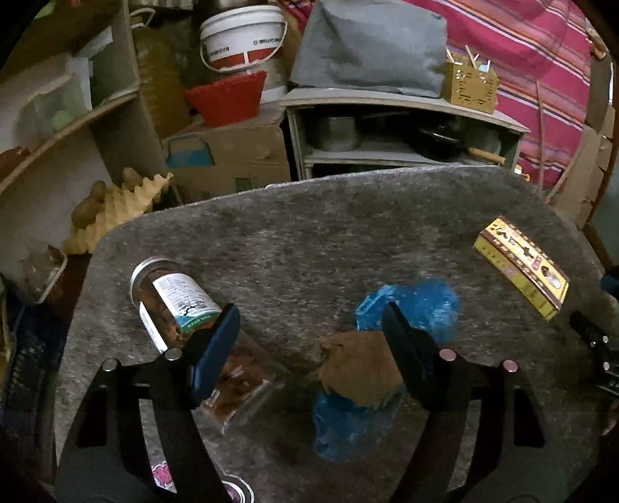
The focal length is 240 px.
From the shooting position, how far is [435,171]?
11.92 inches

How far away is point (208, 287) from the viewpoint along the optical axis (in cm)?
20.5

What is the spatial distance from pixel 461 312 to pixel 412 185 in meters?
0.176

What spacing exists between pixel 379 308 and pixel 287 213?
0.151m

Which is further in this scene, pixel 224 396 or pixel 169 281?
pixel 169 281

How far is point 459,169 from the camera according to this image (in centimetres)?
30.5

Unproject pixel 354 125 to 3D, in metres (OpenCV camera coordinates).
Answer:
(0.141, -0.381, 0.675)

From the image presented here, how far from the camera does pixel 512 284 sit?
169 mm

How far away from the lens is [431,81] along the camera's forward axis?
1.647ft

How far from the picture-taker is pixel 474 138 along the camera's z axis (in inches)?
24.22

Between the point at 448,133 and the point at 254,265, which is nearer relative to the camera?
the point at 254,265

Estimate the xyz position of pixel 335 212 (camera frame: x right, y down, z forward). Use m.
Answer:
(0.028, -0.036, 0.251)

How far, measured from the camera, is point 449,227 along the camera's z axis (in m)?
0.231

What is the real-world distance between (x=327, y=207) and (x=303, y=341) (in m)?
0.147

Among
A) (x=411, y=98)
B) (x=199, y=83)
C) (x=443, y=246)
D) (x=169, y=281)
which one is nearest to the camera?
(x=169, y=281)

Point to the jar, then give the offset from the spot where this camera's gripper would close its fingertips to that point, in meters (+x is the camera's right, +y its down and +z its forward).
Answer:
[182, 310], offset (-0.080, 0.005, 0.002)

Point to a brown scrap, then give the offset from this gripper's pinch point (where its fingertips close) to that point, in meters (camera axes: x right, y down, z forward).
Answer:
(360, 368), offset (0.026, 0.026, -0.024)

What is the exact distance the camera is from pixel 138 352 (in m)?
0.157

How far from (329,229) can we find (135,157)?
63.2 cm
